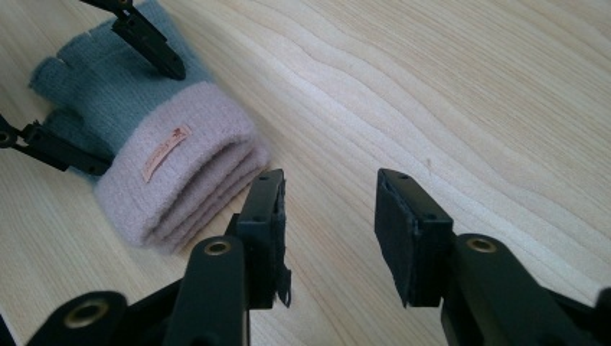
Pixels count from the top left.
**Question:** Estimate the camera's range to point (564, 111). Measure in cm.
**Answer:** Roughly 17.3cm

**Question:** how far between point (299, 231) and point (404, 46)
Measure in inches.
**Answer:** Roughly 5.2in

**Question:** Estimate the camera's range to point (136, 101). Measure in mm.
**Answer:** Roughly 178mm

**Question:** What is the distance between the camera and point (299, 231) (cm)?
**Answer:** Roughly 16.6cm

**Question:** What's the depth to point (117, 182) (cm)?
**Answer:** Roughly 15.1cm

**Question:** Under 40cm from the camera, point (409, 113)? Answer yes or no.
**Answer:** Yes

